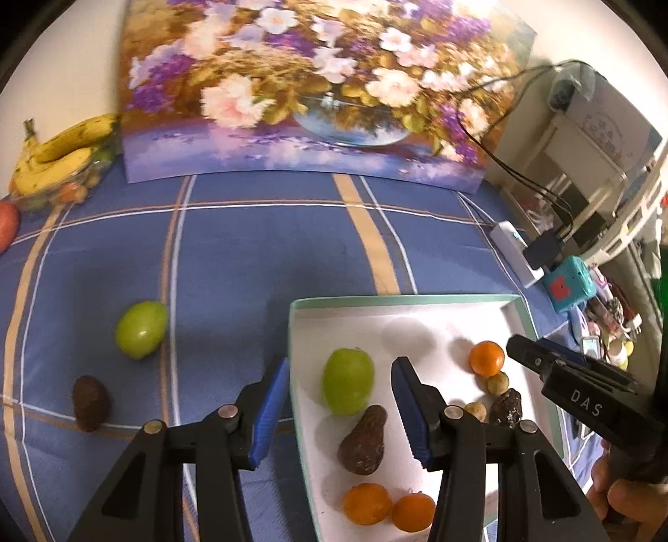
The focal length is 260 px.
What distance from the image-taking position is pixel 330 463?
0.155 metres

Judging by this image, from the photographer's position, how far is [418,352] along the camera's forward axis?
229 mm

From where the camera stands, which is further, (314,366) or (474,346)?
(474,346)

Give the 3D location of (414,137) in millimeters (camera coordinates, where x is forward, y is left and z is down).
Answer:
(343, -119, -202)

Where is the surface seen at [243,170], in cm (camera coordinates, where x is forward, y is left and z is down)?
(31.4, 11.9, -13.4)

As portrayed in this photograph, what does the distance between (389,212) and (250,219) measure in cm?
17.5

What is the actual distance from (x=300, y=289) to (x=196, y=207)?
156 millimetres

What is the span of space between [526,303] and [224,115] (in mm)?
483

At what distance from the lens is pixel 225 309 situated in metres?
0.206

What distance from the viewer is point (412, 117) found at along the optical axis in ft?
1.045

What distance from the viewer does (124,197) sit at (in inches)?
9.61

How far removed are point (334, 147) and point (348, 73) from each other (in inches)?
4.23

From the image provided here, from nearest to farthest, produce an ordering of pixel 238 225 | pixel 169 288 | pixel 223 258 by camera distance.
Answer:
pixel 169 288
pixel 223 258
pixel 238 225

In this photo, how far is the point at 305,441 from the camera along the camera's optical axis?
0.161m

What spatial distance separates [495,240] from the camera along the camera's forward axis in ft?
1.251

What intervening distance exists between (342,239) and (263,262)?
8.8cm

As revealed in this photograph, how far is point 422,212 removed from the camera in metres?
0.357

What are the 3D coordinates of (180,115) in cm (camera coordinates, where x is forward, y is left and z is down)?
(23.3, 18.2, -19.0)

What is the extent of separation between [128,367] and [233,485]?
182 millimetres

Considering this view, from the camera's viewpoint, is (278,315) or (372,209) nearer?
(278,315)

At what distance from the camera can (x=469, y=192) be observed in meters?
0.445

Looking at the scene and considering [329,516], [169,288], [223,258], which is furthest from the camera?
[223,258]

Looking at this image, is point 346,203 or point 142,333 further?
point 346,203
